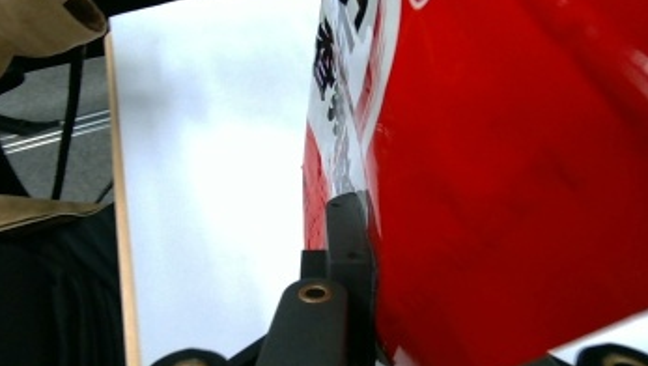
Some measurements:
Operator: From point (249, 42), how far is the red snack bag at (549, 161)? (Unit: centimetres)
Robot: 46.7 centimetres or so.
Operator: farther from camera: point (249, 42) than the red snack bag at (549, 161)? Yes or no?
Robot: yes
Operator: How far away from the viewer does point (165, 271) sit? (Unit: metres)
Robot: It's roughly 0.309 metres from the lens.
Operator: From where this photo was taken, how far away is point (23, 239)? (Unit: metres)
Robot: Maybe 0.404 metres.
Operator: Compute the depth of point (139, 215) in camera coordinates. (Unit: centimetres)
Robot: 34.0 centimetres.
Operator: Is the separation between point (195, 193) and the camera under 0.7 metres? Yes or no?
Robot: yes
